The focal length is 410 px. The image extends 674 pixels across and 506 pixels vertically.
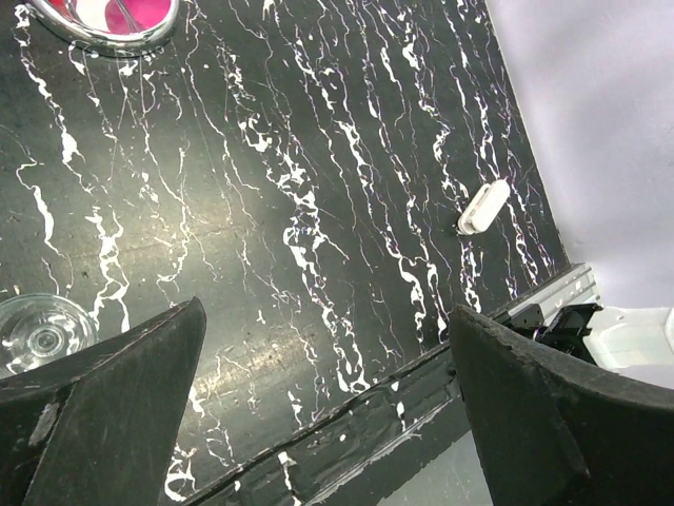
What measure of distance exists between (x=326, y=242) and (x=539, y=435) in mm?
423

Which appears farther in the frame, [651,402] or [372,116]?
[372,116]

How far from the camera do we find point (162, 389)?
0.114 m

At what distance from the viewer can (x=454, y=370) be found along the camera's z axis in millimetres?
580

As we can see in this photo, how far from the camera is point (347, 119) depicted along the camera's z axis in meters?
0.542

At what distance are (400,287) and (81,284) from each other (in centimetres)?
36.7

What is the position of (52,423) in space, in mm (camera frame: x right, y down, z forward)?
(-47, 28, 69)

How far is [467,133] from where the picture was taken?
0.663 m

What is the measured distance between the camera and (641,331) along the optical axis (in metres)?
0.452

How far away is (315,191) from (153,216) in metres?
0.189

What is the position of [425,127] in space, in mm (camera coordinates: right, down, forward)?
(144, -193, 616)

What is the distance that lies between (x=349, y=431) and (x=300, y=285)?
0.182 metres

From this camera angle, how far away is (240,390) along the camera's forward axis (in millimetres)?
424

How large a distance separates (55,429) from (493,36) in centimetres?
86.6

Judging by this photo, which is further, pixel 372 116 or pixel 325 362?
pixel 372 116

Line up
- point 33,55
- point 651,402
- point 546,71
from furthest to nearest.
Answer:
point 546,71, point 33,55, point 651,402

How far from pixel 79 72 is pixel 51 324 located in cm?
23.5

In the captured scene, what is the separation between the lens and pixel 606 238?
0.746m

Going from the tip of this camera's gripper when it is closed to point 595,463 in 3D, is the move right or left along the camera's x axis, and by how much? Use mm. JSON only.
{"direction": "right", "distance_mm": 45}

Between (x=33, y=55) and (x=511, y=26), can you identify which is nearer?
(x=33, y=55)

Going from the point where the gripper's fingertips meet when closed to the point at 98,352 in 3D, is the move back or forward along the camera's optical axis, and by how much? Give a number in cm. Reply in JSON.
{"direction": "back", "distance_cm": 5.4}

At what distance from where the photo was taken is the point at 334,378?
0.481 meters

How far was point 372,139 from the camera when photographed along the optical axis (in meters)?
0.560

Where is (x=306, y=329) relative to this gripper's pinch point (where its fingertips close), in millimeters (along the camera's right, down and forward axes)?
(-24, 65, 323)

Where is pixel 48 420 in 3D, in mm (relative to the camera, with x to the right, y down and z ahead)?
(-47, 28, 69)

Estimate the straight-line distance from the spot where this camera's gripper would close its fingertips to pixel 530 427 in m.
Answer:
0.078

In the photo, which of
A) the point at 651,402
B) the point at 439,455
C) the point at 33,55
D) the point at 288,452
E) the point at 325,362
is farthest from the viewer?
the point at 439,455
